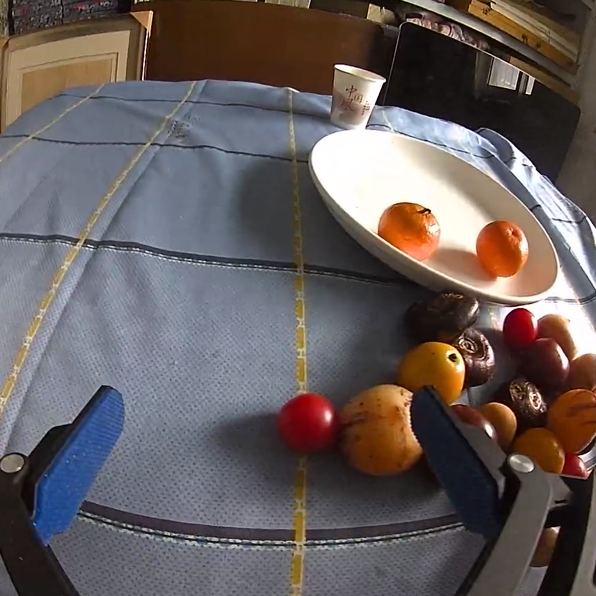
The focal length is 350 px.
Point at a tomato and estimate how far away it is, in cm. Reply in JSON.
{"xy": [307, 419], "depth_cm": 14.4}
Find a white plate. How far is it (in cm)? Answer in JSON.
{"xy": [362, 172], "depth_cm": 32.8}
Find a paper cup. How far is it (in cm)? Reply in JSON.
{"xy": [355, 89], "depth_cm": 39.6}
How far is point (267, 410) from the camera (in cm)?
16.7
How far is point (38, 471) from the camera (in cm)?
6.0
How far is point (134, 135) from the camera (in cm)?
35.0
